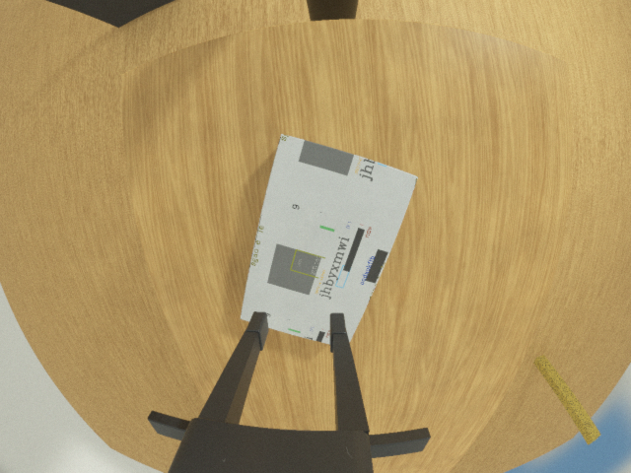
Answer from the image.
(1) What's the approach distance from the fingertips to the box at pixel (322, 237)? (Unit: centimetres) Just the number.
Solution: 9.8
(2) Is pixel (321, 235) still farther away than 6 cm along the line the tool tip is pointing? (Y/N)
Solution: Y
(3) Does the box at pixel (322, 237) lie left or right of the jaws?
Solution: right
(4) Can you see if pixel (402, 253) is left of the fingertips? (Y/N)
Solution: N
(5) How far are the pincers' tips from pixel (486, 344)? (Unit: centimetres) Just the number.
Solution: 35.0
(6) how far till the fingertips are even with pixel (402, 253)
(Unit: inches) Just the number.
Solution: 5.3
